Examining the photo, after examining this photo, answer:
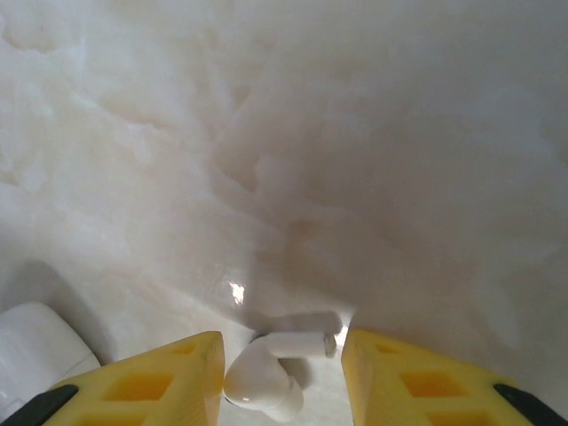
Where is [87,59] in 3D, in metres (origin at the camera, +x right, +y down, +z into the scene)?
(-0.053, -0.043, 0.094)

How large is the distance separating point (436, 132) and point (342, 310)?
48 mm

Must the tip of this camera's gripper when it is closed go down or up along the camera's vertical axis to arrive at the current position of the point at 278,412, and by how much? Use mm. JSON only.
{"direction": "down", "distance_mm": 18}

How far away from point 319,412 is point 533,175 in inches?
3.28

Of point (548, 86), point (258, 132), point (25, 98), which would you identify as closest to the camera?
point (548, 86)

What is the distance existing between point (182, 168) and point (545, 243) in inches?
3.38

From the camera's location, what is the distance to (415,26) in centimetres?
6.7

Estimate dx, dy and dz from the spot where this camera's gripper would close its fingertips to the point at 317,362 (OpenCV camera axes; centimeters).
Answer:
(0.9, 0.5, 0.4)

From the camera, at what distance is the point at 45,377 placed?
11.2cm

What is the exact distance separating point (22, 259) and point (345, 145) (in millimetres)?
124

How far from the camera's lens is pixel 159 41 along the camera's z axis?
0.085 metres

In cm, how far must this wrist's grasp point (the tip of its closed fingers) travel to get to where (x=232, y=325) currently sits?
1.9

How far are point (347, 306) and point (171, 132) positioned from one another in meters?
0.064

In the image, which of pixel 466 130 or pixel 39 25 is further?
pixel 39 25

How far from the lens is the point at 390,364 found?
0.235 ft

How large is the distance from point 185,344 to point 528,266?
7.8cm

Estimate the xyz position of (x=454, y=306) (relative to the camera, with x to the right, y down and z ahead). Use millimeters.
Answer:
(39, 21, 80)

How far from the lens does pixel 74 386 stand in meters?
0.064

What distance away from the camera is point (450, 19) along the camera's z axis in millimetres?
65

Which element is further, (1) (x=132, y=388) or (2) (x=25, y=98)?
(2) (x=25, y=98)

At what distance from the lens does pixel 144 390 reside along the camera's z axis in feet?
0.232

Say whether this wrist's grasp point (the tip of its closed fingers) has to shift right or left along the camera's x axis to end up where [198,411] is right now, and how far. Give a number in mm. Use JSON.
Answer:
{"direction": "left", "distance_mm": 18}

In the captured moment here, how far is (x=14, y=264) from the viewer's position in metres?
0.129

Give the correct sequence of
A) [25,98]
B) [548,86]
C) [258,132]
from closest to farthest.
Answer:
1. [548,86]
2. [258,132]
3. [25,98]

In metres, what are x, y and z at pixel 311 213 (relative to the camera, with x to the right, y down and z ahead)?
(0.007, -0.001, 0.085)

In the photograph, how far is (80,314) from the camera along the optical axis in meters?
0.124

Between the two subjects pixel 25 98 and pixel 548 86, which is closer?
pixel 548 86
